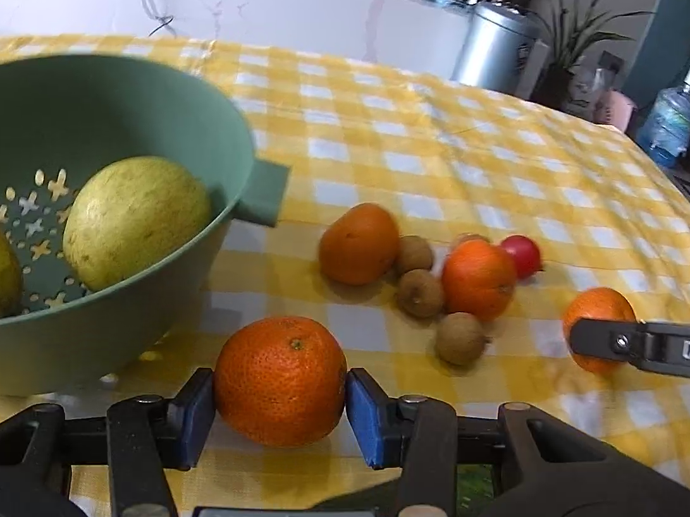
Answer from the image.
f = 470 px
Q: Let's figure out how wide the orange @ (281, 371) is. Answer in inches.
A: Approx. 1.6 in
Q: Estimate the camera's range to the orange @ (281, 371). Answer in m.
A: Approx. 0.136 m
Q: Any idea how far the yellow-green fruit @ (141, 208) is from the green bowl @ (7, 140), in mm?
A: Approx. 131 mm
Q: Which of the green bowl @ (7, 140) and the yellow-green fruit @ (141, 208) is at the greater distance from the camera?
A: The green bowl
